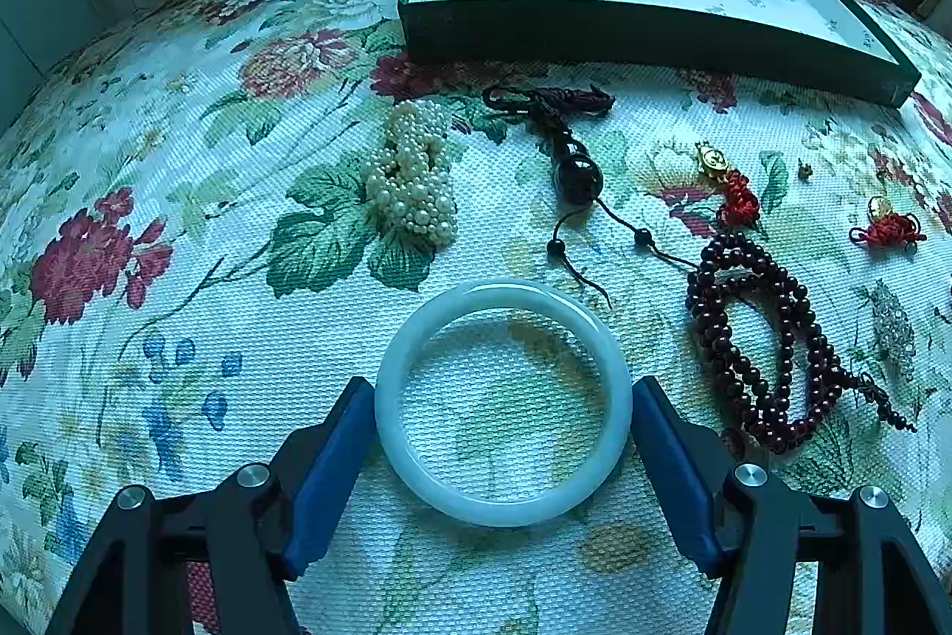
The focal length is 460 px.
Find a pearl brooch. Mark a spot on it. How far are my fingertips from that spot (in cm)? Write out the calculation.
Where the fingertips would meet: pixel (503, 389), depth ≈ 13.1 cm
Pearl brooch: pixel (408, 175), depth ≈ 15.7 cm
Forward = object depth − fingertip depth = 15.7 − 13.1 = 2.6 cm
Right of the fingertips ≈ -3.4 cm
Down from the fingertips ≈ -6.9 cm
Total distance = √(forward² + right² + down²) = √(2.6² + (-3.4)² + (-6.9)²) = 8.1 cm
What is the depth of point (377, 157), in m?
0.163
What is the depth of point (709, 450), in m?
0.081
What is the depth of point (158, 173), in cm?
17.6
